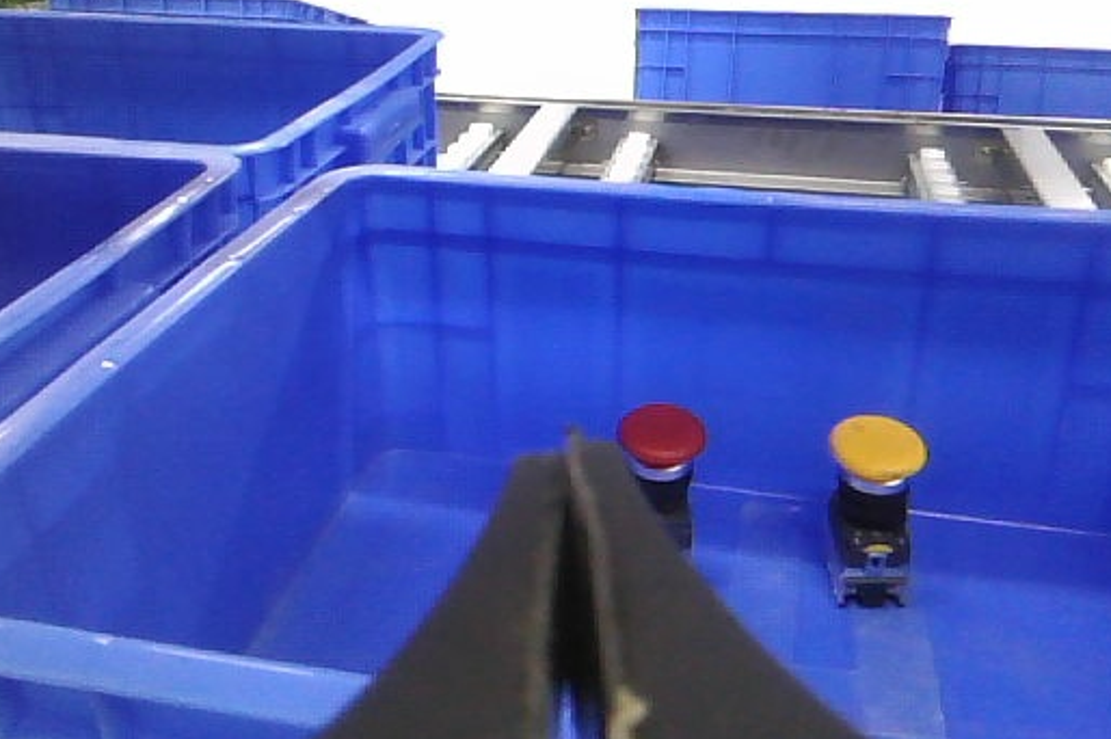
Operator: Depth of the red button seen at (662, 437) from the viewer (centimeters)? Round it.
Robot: 45cm.
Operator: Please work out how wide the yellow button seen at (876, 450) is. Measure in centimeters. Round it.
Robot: 4cm wide.
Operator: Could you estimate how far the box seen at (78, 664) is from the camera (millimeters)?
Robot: Depth: 227mm.
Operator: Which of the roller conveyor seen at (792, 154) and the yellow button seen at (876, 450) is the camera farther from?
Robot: The roller conveyor is farther.
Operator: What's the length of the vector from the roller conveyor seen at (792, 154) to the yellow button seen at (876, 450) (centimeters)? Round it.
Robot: About 79cm apart.
